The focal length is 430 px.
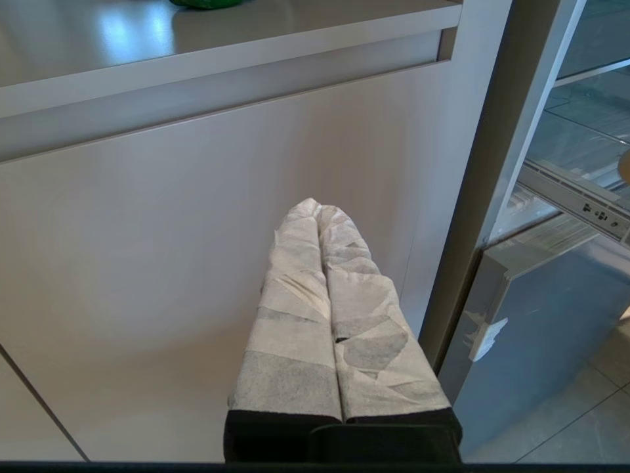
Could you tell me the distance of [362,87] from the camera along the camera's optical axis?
1.309ft

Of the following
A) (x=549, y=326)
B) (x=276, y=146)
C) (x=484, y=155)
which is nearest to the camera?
(x=276, y=146)

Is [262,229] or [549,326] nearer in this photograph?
[262,229]

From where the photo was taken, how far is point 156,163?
1.023 ft

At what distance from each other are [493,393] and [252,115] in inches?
40.88

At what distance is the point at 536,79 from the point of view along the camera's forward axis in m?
0.537

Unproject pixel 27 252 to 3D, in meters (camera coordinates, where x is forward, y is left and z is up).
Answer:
(0.285, 0.205, -0.011)

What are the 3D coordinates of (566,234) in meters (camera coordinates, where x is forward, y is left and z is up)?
(0.765, -0.430, 0.003)

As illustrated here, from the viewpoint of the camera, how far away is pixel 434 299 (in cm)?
86.4

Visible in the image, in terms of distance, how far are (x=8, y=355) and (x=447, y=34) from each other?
1.624ft

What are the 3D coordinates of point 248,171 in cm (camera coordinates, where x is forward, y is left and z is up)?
(37.0, 5.9, 5.7)

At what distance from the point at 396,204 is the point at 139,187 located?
32.6 cm

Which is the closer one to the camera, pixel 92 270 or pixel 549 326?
pixel 92 270

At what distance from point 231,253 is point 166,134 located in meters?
0.141

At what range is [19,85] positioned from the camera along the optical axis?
0.241 m

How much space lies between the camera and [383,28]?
37.0 cm

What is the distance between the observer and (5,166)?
25.0 cm

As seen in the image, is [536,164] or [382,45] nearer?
[382,45]

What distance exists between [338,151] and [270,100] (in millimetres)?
103

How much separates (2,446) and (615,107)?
3.065 ft

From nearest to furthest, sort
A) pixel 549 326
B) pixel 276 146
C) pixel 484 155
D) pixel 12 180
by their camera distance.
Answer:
pixel 12 180 → pixel 276 146 → pixel 484 155 → pixel 549 326

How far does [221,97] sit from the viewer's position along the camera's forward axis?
32.6 centimetres

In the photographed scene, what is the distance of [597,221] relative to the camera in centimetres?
62.3
